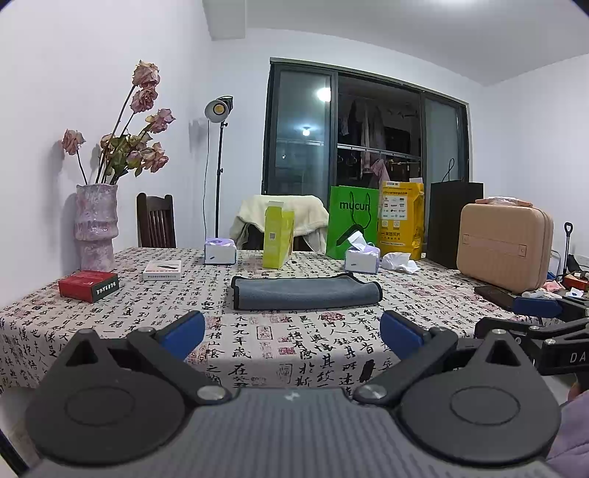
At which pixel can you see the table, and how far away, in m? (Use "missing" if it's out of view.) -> (110, 313), 0.39 metres
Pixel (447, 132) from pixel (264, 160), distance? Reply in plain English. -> The vector from pixel (447, 132) to pixel (264, 160) has a length of 2.08 metres.
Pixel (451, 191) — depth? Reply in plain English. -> The range from the camera to pixel (451, 191) is 0.89 metres.
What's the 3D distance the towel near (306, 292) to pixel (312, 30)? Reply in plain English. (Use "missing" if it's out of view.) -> The towel near (306, 292) and pixel (312, 30) sit about 2.74 metres from each other.
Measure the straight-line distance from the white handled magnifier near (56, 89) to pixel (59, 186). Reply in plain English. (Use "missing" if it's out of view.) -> missing
